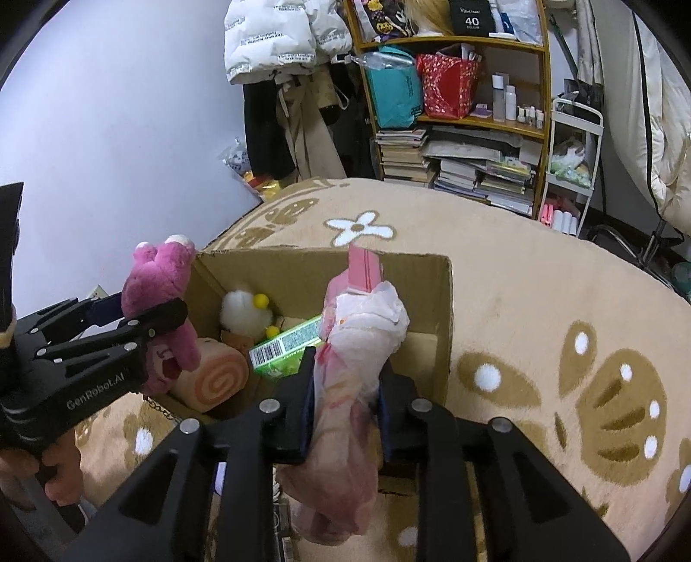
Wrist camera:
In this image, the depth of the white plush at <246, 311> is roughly 26.3 centimeters.
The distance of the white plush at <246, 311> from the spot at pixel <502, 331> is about 26.5 centimeters.
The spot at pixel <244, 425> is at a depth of 6.3 centimeters.
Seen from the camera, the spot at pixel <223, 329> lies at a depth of 27.5 centimeters.
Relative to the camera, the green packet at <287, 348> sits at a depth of 21.3 centimeters.
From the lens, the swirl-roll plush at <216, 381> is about 21.2 centimeters away.
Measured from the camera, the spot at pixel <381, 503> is 16.3 centimeters away.
